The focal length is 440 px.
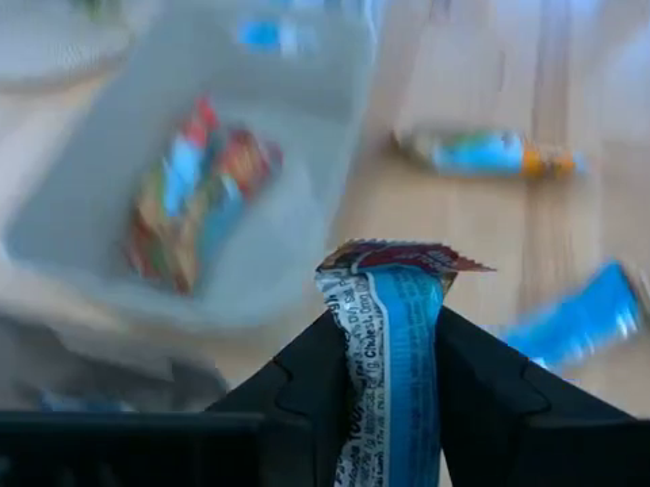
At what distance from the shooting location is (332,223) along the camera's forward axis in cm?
28.8

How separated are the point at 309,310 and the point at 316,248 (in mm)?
42

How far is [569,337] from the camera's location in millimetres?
220

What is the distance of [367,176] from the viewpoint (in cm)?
30.7

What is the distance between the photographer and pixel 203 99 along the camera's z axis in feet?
1.075

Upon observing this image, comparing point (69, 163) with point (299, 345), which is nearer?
point (299, 345)

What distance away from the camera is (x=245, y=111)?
0.330 m

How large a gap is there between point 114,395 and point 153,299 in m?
0.055

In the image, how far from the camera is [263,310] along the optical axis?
10.11 inches

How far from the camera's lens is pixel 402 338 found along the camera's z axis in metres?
0.081

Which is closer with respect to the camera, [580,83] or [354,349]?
[354,349]

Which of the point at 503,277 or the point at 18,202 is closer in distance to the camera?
the point at 503,277

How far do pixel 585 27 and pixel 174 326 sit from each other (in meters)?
0.422

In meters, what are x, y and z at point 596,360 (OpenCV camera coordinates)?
(0.150, 0.065, 0.238)

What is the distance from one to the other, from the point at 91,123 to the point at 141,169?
1.79 inches

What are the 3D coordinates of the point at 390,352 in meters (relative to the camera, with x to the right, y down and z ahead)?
(0.012, 0.020, 0.080)

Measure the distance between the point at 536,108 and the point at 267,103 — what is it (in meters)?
0.207

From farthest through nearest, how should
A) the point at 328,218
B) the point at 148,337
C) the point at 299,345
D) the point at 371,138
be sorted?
the point at 371,138, the point at 328,218, the point at 148,337, the point at 299,345

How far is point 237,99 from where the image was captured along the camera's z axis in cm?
32.7

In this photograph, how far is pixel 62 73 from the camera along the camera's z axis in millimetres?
361

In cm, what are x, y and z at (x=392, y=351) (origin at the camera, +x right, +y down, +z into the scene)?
(1.2, 2.0, 8.0)

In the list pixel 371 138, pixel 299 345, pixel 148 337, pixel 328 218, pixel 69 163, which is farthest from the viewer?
pixel 371 138

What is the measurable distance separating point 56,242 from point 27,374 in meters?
0.082
